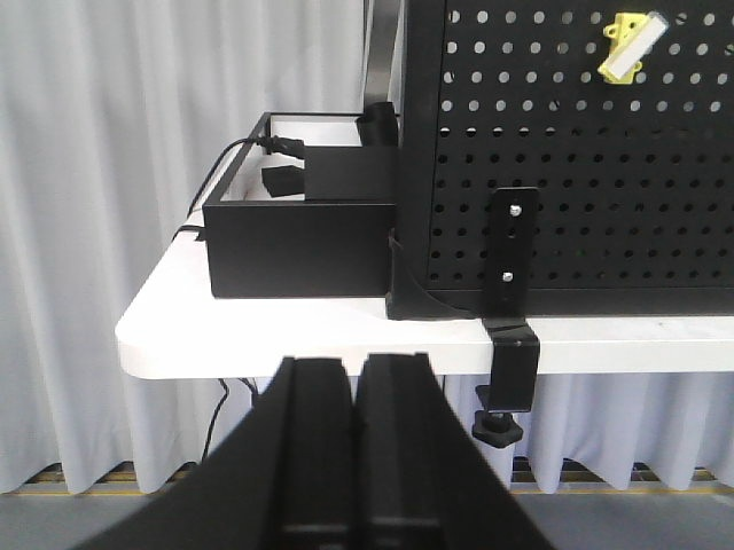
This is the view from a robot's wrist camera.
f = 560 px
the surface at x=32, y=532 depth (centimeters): 125.2
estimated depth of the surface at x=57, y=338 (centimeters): 121.6
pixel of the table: x=229, y=331
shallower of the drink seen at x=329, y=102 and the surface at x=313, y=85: can't see any drink
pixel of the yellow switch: x=629, y=47
